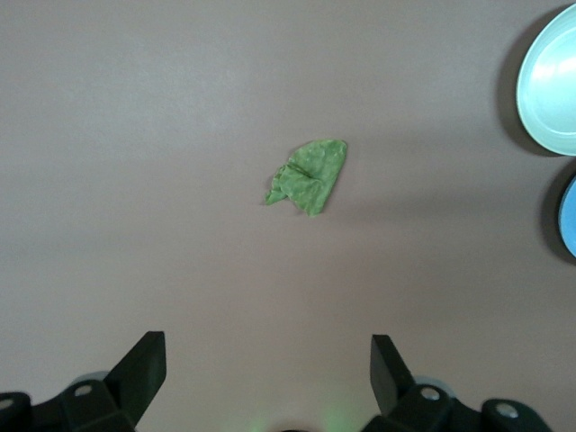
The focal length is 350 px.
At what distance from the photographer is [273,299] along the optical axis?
0.58 m

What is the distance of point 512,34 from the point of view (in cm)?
46.2

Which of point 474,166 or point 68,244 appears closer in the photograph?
point 474,166

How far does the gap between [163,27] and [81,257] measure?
1.244 ft

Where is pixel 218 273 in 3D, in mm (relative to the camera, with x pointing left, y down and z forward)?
(119, 87, 570)

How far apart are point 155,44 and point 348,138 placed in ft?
0.98

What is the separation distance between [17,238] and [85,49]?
0.32 meters

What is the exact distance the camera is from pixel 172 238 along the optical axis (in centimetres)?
55.5

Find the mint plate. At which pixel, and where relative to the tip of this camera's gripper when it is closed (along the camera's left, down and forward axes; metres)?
(548, 90), offset (-0.363, -0.239, 0.308)

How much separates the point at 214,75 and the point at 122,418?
47.7 cm

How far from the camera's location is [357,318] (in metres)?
0.59

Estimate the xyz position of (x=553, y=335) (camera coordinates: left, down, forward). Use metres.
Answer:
(-0.448, 0.196, 0.588)

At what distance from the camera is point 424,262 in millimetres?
557

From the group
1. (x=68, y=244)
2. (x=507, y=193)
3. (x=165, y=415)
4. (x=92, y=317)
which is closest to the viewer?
(x=507, y=193)

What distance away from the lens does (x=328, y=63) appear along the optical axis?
18.82 inches

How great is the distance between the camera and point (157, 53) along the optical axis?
479mm

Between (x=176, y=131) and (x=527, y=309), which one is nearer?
(x=176, y=131)

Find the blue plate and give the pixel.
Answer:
(569, 217)

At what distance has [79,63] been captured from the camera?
19.07 inches
